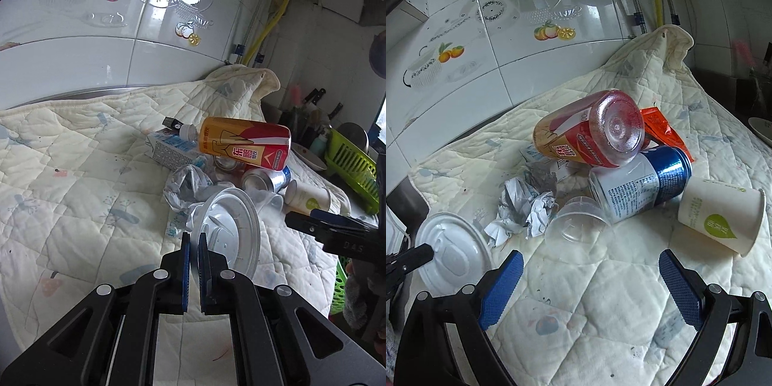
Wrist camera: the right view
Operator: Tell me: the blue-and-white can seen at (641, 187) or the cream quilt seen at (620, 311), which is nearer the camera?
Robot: Going with the cream quilt.
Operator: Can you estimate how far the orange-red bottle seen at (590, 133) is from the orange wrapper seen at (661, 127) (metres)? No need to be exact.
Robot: Straight line: 0.18 metres.
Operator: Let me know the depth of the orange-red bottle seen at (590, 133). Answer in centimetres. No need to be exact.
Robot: I'd say 14 centimetres.
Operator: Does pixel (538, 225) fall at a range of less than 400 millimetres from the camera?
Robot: Yep.
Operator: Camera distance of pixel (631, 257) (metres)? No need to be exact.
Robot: Roughly 0.17 metres from the viewpoint.
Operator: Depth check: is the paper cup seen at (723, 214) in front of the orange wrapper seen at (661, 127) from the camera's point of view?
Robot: Yep.
